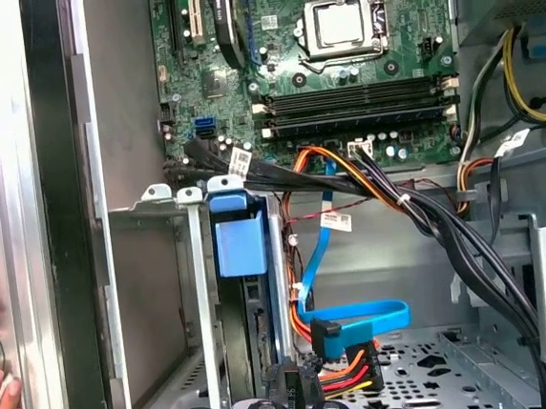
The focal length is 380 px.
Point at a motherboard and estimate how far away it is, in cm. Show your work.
Location: (270, 78)
Opposite edges: (158, 83), (457, 83)
Apparent size = 457 - 158 = 299 px
Physical size ≈ 23.9 cm
Distance = focal length × physical size / apparent size = 380 × 23.9 / 299 = 30.4 cm
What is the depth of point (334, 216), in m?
0.273
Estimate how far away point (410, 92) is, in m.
0.297
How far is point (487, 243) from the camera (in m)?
0.228
